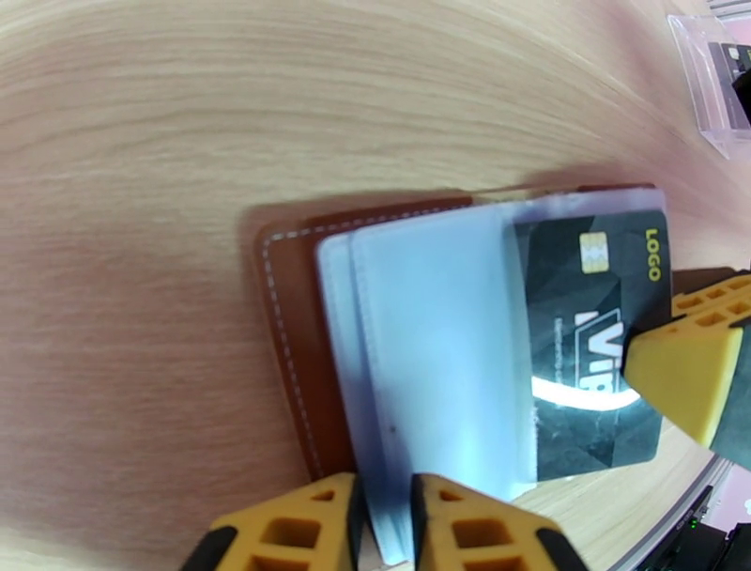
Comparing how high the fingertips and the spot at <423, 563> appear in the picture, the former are higher.
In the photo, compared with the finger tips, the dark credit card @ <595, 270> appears higher.
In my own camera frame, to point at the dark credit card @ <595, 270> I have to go up.
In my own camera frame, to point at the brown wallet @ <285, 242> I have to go up.
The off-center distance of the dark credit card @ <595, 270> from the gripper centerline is 6.0 centimetres to the right.
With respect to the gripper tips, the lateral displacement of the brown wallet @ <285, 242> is 2.2 centimetres to the left.
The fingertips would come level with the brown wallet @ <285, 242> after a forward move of 2.1 centimetres.
